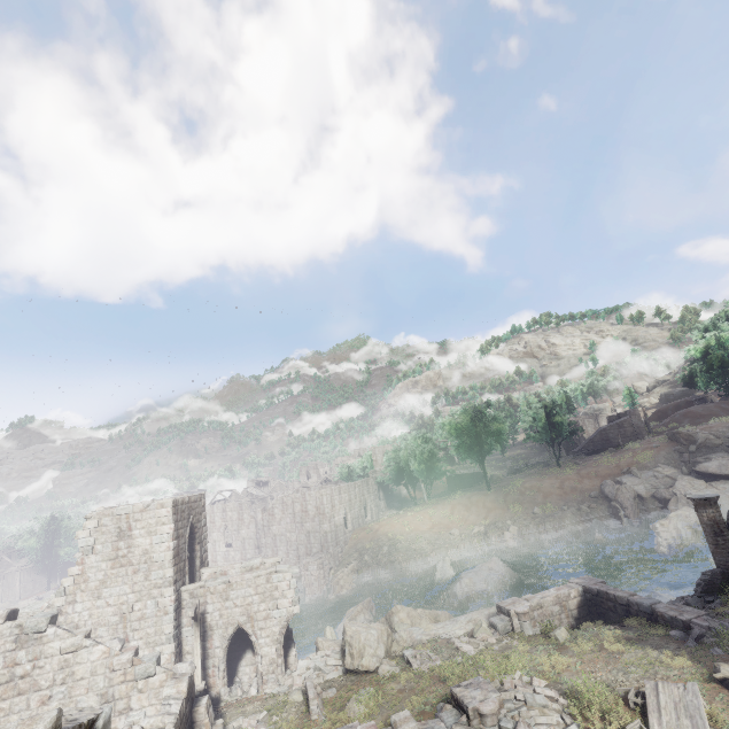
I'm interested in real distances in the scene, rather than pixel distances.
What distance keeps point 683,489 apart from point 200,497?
152 feet

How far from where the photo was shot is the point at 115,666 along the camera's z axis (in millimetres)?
13607

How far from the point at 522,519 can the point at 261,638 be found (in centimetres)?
3488

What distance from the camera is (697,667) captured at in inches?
496

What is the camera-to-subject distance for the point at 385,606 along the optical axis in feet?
106

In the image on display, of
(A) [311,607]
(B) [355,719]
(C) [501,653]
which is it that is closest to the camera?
(B) [355,719]

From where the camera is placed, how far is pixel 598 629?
16.3 meters

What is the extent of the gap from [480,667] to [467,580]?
17189mm

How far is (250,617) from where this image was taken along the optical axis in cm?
1941

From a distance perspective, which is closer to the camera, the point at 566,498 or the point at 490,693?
the point at 490,693

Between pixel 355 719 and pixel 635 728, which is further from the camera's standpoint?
pixel 355 719

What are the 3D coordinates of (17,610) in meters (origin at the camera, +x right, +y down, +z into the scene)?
(-13.19, 9.43, 13.93)

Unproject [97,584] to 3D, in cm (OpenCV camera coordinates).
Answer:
(-1324, 1102, 1813)

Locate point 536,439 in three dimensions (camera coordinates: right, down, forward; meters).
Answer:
(24.72, 11.01, 52.56)

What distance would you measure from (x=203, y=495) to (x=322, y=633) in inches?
631

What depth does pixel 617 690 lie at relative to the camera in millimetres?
12278

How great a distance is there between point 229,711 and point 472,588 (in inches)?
803

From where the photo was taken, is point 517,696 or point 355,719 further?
point 355,719

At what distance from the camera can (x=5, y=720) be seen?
40.9ft

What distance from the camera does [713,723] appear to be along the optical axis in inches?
406

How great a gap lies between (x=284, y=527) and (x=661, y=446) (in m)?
48.3

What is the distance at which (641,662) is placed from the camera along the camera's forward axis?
13.5 m

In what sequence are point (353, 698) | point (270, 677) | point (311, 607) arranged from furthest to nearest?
1. point (311, 607)
2. point (270, 677)
3. point (353, 698)
